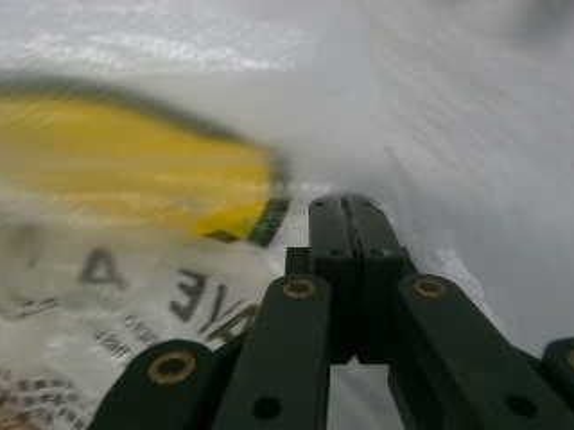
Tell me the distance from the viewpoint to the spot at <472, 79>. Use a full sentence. The distance from the camera to the spot at <472, 79> is 115 mm.
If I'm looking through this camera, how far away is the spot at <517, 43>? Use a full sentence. The spot at <517, 43> is at a depth of 114 mm.
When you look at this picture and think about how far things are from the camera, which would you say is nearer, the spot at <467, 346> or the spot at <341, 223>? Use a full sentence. The nearer to the camera, of the spot at <467, 346> and the spot at <341, 223>, is the spot at <467, 346>.
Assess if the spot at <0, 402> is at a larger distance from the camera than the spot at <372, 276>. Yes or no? yes
